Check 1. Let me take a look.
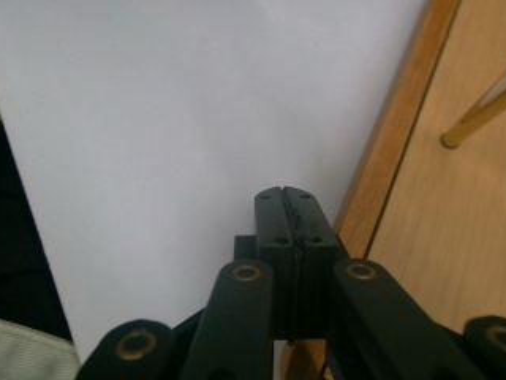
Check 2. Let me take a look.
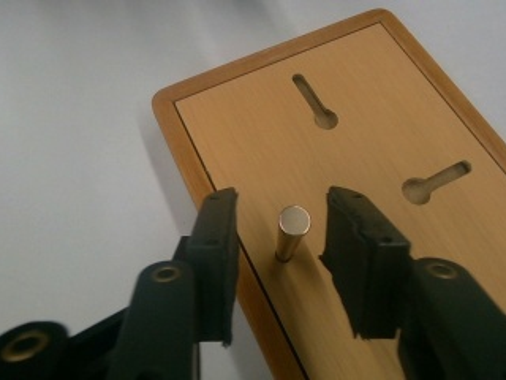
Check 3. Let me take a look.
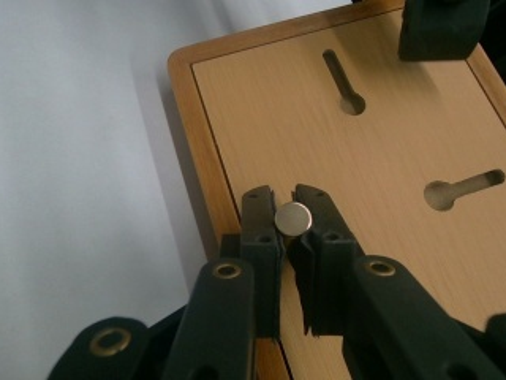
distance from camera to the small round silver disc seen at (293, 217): 8.0 cm
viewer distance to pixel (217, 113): 10.9 cm
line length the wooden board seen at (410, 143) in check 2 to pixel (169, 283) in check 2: 11.8 cm
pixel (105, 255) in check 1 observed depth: 11.7 cm
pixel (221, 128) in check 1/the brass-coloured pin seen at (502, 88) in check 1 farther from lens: pixel (221, 128) in check 1
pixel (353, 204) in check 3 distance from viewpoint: 10.0 cm
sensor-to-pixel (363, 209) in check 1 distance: 8.5 cm
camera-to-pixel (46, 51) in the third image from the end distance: 14.1 cm
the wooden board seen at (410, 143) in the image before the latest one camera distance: 14.3 cm
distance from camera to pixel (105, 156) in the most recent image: 11.1 cm
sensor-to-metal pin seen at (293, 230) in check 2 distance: 8.3 cm
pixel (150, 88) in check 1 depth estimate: 13.7 cm
